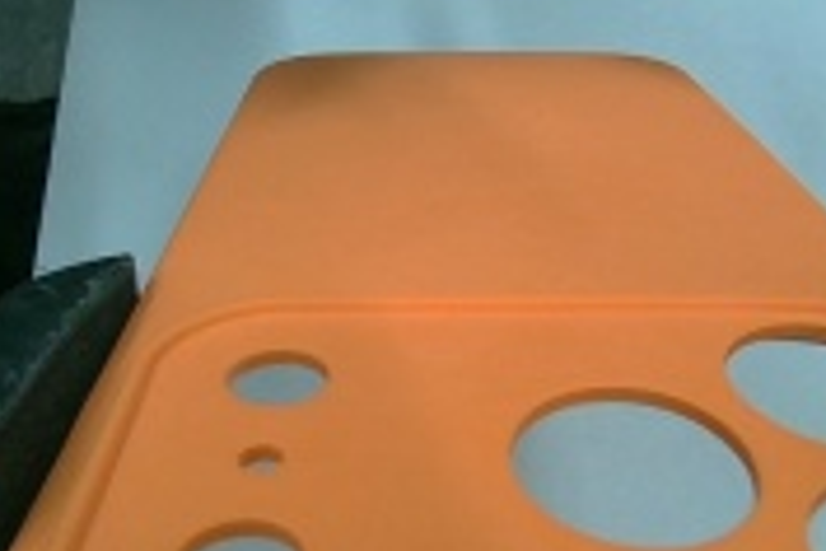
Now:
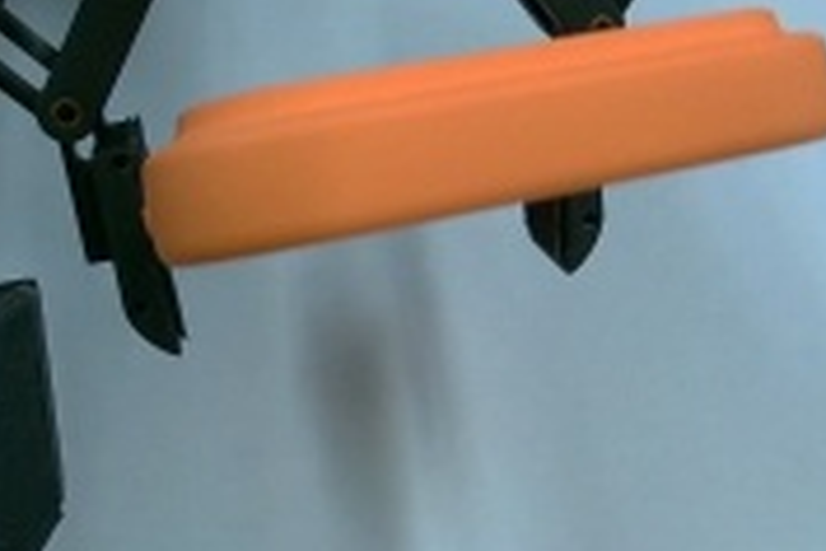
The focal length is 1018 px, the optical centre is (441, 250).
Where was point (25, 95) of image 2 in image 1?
moved
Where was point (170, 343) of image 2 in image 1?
moved
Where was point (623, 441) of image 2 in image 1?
hidden
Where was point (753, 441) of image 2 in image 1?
out of view
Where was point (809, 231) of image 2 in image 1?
out of view
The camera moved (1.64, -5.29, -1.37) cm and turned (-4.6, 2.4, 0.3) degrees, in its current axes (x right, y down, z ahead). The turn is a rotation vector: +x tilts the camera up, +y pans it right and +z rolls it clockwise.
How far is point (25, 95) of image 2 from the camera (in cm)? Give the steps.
Match in image 1: it moved, so can't triangulate
Estimated depth ~ 17.0 cm
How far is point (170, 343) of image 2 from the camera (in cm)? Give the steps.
Match in image 1: it moved, so can't triangulate
Estimated depth ~ 18.9 cm
